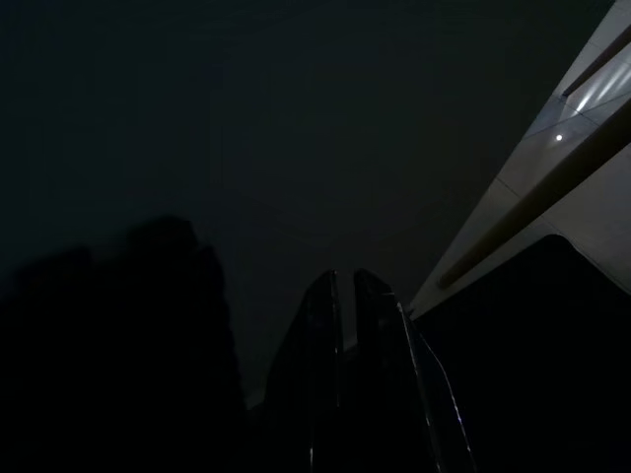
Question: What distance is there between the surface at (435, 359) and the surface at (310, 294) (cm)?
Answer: 3.0

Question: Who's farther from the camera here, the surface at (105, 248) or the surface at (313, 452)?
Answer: surface at (105, 248)

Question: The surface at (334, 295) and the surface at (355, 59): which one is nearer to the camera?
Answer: surface at (334, 295)

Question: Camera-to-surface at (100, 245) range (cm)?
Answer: 18.9

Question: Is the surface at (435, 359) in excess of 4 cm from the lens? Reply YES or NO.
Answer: YES

